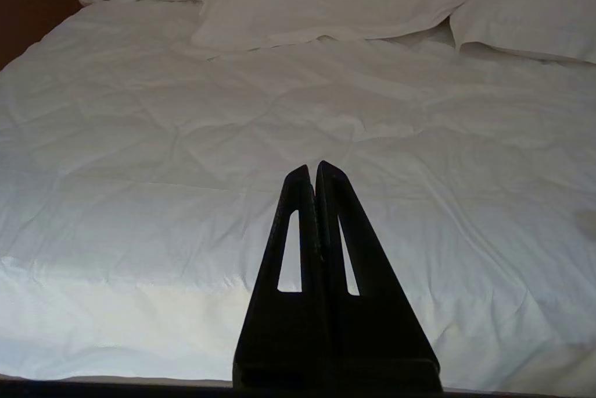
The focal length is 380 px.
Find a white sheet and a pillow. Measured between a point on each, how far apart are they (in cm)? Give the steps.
White sheet: pixel (97, 171), depth ≈ 60.2 cm
Pillow: pixel (262, 13), depth ≈ 90.3 cm
Difference across the image ≈ 46.9 cm
Depth difference = 90.3 - 60.2 = 30.1 cm
Total distance = √(difference across the image² + depth difference²) = √(46.9² + 30.1²) = 55.7 cm
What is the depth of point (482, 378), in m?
0.509
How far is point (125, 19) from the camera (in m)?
1.063
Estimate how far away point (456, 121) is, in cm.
68.1
